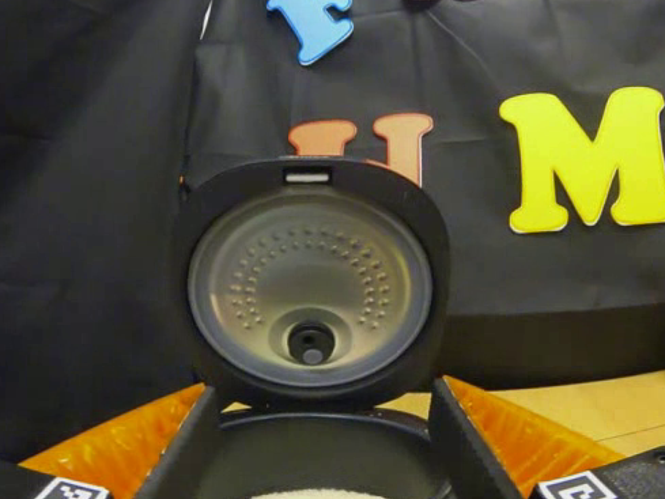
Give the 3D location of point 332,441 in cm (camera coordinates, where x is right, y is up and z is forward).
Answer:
(0.0, -19.0, 34.2)

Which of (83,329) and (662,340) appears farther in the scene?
(83,329)

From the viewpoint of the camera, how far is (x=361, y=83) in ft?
2.961

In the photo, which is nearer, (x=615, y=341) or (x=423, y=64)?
(x=615, y=341)

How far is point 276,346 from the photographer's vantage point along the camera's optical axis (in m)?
0.365

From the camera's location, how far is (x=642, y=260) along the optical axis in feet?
2.079

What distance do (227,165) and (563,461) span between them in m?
1.016

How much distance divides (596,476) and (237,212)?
0.935ft

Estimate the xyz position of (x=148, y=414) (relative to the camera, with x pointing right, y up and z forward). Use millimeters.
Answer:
(-60, -64, 126)

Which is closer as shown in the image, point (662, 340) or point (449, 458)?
point (449, 458)

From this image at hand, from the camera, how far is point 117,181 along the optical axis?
89.1 cm

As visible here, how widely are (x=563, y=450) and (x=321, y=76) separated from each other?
1.012 meters

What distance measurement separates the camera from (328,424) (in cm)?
34.4

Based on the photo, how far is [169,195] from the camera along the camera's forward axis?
101.2cm

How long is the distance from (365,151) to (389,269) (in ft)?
2.023

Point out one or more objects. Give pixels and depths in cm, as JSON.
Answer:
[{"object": "rice cooker", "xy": [312, 473], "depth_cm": 34.1}]

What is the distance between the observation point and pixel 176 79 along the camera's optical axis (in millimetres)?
1006

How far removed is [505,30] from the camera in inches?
28.56
